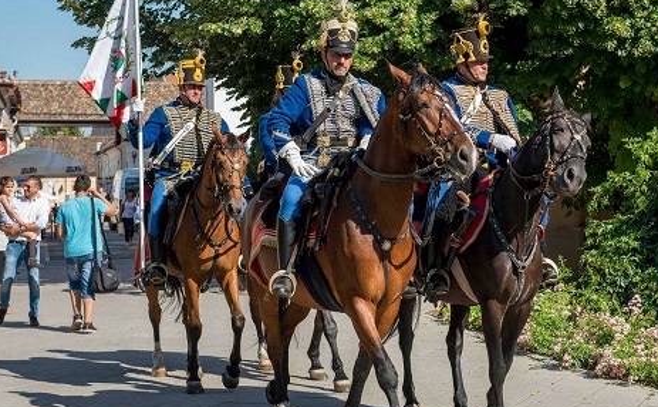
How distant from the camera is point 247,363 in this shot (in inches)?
495

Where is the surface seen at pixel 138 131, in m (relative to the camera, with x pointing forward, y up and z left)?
(13.48, 0.84, 2.23)

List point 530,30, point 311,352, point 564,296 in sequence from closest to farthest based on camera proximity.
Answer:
point 311,352, point 564,296, point 530,30

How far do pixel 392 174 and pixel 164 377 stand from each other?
4.90m

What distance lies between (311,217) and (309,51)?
1164cm

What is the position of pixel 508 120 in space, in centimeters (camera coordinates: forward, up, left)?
(958, 69, -149)

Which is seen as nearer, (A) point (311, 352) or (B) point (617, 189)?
(A) point (311, 352)

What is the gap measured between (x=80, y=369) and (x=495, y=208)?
223 inches

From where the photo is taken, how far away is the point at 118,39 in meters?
19.5

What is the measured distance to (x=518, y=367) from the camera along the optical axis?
11.9 metres

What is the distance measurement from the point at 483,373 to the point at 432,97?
4984mm

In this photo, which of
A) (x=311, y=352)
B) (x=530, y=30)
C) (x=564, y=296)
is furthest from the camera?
(x=530, y=30)

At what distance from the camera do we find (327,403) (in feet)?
33.2

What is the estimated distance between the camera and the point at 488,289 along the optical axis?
8.41 metres

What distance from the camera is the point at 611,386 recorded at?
10844 mm

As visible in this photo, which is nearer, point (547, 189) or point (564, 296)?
point (547, 189)

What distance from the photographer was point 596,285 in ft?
45.3

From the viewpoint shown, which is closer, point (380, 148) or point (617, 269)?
point (380, 148)

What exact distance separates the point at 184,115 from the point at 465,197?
4.06m

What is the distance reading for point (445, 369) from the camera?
38.9ft

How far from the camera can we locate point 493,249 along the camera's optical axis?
333 inches

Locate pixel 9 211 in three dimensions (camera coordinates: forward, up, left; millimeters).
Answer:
(17628, -120, 4902)

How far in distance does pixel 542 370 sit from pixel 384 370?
177 inches
